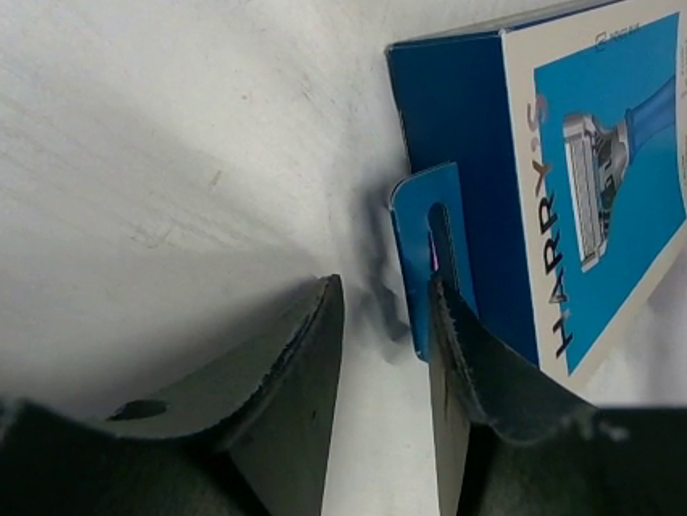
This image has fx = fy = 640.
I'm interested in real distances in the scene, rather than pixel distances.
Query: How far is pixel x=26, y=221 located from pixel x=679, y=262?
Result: 37.2 centimetres
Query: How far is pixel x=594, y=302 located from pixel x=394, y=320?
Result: 6.9 centimetres
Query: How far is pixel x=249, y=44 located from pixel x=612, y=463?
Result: 11.6 centimetres
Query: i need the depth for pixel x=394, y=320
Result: 17.3 centimetres
